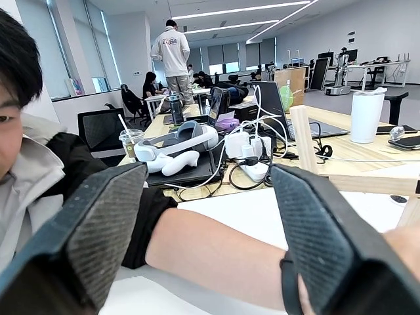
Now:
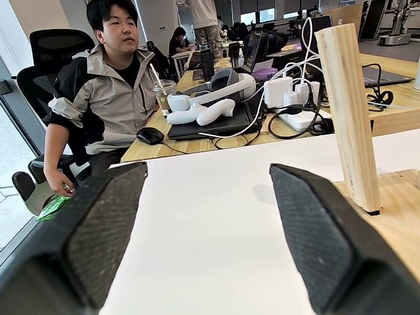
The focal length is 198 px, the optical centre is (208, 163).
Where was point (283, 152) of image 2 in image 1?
[243, 203]
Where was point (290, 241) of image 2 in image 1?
on the gripper
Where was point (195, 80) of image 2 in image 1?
[166, 125]
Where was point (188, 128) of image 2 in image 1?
[154, 178]
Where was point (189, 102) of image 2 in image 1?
[156, 152]
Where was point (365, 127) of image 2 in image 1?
hidden
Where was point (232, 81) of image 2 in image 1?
[196, 133]
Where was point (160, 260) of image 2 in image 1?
out of view
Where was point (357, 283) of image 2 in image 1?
on the gripper
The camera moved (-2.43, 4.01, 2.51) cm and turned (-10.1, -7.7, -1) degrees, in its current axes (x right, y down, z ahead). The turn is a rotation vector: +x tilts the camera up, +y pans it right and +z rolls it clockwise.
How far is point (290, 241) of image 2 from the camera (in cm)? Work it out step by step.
Same point in image 1: it moves with the camera, so can't triangulate
Depth ≈ 7.9 cm
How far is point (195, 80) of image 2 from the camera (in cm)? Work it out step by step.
Same point in image 1: (166, 125)
Lens distortion: small
Without the rotation = (166, 125) rotated by (10.1, 7.7, 1) degrees = (193, 88)
Parallax in y = 88 − 80 = 8 px, too small to triangulate
Depth ≈ 137.8 cm
